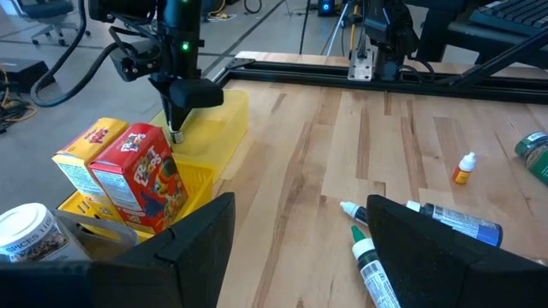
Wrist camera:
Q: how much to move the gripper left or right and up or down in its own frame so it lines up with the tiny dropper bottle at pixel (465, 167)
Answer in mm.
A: It's 244 mm right and 85 mm down.
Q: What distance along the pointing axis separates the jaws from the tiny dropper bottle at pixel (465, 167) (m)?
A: 0.249 m or so.
